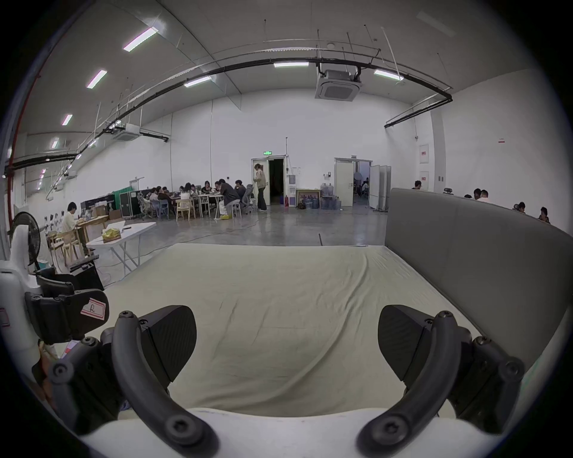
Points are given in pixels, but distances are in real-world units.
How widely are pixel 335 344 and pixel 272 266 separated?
0.649 metres

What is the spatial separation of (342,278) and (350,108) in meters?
7.925

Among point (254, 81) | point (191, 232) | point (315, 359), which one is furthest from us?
point (254, 81)

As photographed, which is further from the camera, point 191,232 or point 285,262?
point 191,232

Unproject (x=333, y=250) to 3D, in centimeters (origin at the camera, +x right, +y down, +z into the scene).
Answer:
(36.2, 16.4, 128.0)

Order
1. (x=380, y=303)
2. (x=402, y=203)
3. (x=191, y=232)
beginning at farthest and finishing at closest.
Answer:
(x=191, y=232), (x=402, y=203), (x=380, y=303)

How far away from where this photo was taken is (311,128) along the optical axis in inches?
250.22

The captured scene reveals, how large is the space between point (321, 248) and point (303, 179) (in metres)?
6.114

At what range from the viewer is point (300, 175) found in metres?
6.947

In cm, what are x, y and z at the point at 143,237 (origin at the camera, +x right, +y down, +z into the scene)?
(-354.3, 20.7, 324.6)

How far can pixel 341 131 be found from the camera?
6.280m

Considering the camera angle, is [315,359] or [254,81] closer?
[315,359]

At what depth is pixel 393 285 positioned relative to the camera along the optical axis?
2.528 feet

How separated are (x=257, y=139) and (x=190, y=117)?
150.13 inches

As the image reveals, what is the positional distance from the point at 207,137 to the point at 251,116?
2263mm

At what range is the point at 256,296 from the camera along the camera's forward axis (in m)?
0.761

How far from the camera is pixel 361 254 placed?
1.183 metres

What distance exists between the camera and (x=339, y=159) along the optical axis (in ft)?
21.876

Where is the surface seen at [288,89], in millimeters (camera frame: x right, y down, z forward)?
(74, -6184, 5836)

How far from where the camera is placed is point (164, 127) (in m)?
6.305

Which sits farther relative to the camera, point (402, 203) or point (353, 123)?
point (353, 123)

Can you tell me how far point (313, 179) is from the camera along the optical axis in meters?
6.952

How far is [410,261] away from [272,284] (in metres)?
0.932
